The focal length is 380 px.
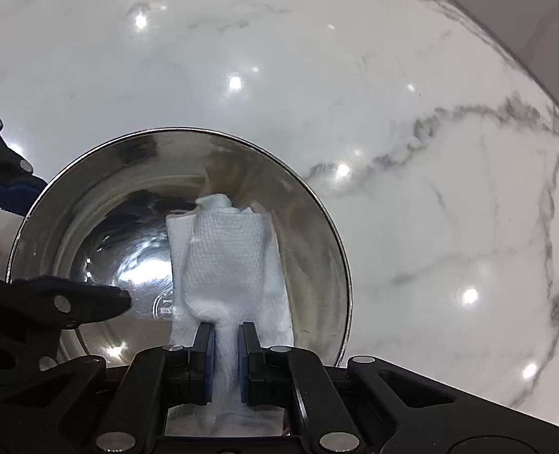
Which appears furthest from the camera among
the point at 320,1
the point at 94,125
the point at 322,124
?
the point at 320,1

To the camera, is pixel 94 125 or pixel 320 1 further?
pixel 320 1

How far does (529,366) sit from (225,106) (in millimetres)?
280

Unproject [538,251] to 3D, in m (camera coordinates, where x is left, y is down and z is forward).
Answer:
(-0.208, 0.016, 0.253)

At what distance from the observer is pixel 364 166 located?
0.794ft

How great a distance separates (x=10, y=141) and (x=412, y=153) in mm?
271

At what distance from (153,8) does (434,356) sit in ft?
1.058

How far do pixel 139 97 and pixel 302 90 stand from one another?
110 millimetres

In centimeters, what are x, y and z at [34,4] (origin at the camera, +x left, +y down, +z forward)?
(20.8, -20.3, 24.4)

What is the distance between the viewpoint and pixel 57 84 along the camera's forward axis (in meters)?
0.220

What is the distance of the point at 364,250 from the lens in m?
0.222

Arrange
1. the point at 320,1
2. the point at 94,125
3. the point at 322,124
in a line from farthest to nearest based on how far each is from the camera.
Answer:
the point at 320,1
the point at 322,124
the point at 94,125

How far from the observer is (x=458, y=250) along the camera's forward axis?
23.6cm

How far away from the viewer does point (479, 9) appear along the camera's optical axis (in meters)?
0.421

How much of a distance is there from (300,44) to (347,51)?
0.124 ft

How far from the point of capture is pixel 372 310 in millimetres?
211

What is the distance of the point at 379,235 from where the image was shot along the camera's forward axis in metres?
0.228

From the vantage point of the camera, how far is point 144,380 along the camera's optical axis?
7.5 cm

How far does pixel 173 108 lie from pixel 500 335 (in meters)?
0.264

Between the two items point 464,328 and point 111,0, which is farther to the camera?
point 111,0

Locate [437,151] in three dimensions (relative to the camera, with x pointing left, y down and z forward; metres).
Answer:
(-0.117, -0.056, 0.261)

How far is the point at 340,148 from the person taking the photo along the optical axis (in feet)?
0.798

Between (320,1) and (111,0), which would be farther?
(320,1)
